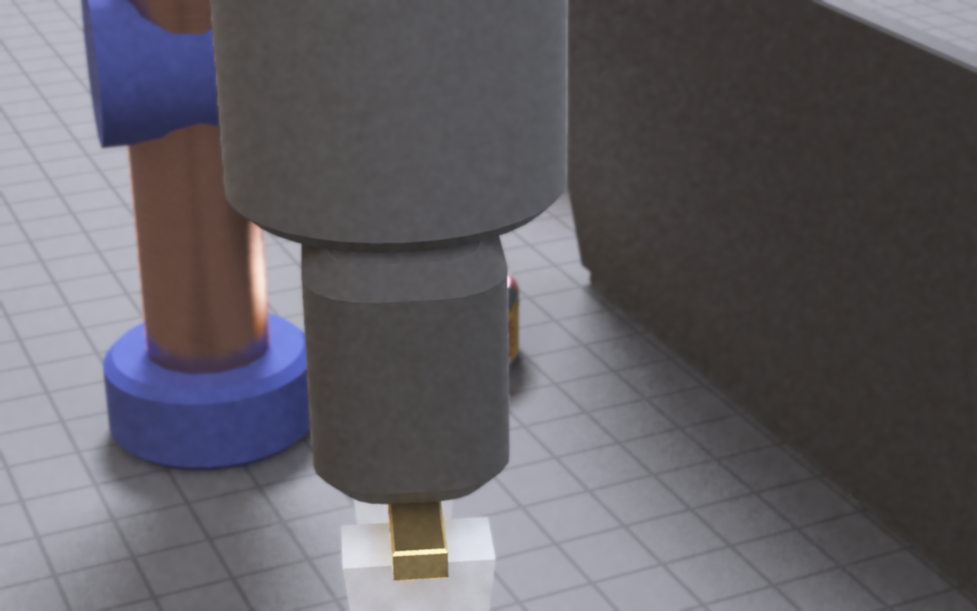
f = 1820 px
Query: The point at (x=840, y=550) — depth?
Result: Relative to the camera, the point at (x=840, y=550) sits at a depth of 0.649m.
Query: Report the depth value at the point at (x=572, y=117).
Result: The point at (x=572, y=117) has a depth from the camera of 0.804m.
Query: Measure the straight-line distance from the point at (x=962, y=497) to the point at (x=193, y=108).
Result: In the real scene, the point at (x=962, y=497) and the point at (x=193, y=108) are separated by 0.298m, point to point.
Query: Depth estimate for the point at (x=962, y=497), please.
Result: Measured from the camera, the point at (x=962, y=497) is 0.602m away.
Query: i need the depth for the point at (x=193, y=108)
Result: The point at (x=193, y=108) appears at a camera distance of 0.650m.
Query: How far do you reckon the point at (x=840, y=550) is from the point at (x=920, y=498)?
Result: The segment joining the point at (x=840, y=550) and the point at (x=920, y=498) has a length of 0.037m.
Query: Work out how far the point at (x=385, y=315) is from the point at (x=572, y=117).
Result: Going straight from the point at (x=385, y=315) to the point at (x=572, y=117) covers 0.502m.
